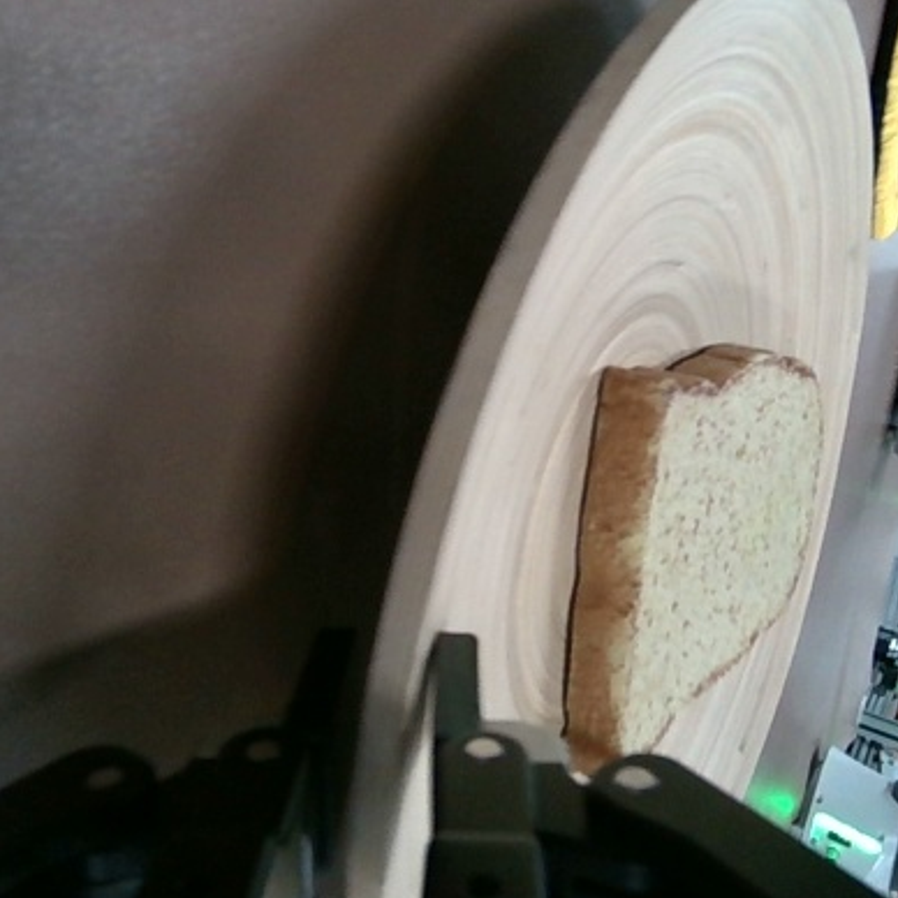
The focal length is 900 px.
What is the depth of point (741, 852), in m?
0.097
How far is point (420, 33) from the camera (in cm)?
16.8
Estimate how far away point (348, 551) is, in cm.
18.2
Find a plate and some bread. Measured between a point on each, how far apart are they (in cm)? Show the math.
Plate: at (718, 230), depth ≈ 26.4 cm
Bread: at (704, 528), depth ≈ 27.2 cm
Difference across the image ≈ 8.9 cm
Depth difference = 27.2 − 26.4 = 0.8 cm
Distance = √(difference across the image² + depth difference²) = √(8.9² + 0.8²) = 8.9 cm
